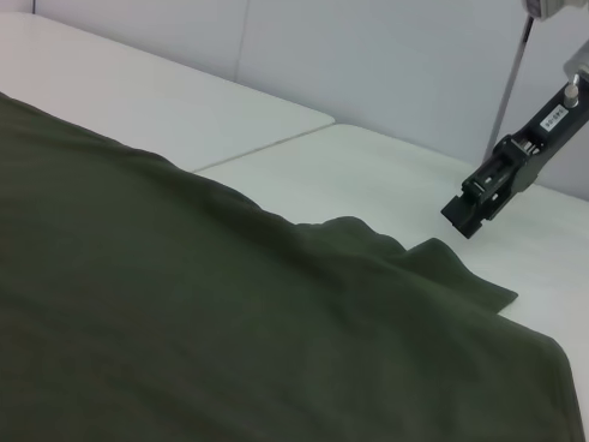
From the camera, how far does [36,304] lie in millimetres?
428

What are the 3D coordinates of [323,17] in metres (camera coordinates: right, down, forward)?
(0.036, -0.258, 0.918)

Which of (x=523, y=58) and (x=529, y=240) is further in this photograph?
(x=523, y=58)

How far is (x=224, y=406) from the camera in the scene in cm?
37.6

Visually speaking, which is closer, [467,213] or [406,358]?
[406,358]

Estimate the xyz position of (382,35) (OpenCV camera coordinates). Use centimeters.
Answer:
(10.7, -22.7, 88.8)

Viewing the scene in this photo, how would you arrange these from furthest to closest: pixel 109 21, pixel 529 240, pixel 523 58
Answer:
1. pixel 109 21
2. pixel 523 58
3. pixel 529 240

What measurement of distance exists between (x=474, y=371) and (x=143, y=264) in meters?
0.224

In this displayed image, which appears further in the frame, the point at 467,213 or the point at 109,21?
the point at 109,21

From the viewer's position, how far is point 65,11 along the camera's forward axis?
1112 mm

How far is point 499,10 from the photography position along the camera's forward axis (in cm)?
81.3

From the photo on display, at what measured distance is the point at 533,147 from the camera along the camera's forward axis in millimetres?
576

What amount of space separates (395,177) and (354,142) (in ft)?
0.346

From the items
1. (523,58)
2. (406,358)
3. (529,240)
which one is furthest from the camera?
(523,58)

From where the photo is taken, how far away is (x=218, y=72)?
1020 millimetres

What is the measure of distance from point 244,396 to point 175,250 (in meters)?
0.162

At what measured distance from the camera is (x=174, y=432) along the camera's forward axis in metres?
0.351

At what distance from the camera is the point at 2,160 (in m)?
0.601

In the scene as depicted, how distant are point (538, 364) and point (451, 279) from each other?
0.110 metres

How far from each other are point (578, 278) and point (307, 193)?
247mm

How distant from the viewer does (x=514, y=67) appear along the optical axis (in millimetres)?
823

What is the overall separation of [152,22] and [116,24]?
0.066 metres

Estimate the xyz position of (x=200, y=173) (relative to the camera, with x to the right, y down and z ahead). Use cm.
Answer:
(-8.7, -4.4, 67.8)
